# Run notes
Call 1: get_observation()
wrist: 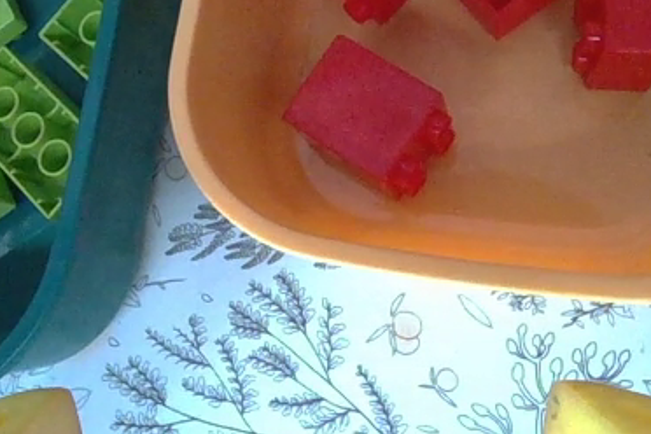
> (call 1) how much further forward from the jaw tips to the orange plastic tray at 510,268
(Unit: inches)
2.3
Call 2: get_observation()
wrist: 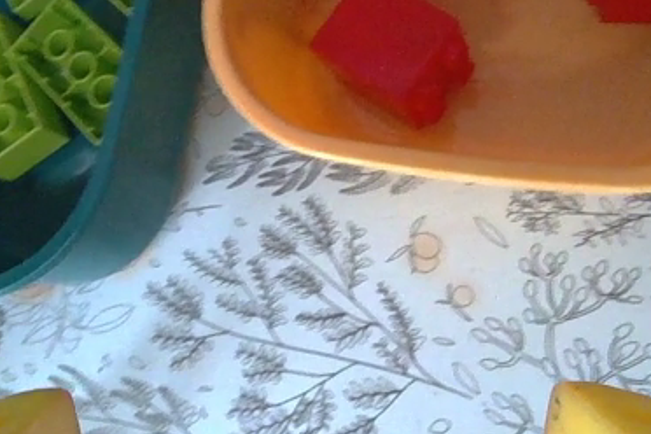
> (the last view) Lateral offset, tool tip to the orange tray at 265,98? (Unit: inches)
left 0.5
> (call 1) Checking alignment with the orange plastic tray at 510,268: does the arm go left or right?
right
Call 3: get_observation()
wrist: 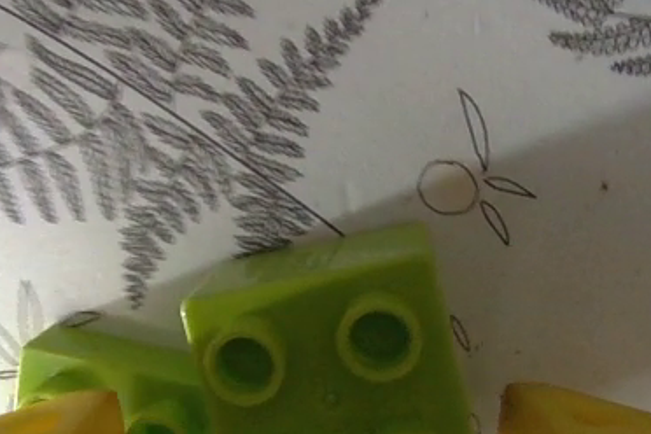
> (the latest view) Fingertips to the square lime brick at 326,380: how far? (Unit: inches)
0.5
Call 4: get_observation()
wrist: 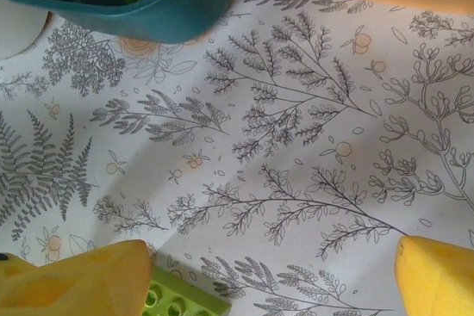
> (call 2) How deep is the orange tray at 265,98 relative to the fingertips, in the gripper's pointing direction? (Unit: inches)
4.6
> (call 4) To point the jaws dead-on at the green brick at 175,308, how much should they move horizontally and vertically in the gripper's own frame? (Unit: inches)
left 2.1; down 3.8
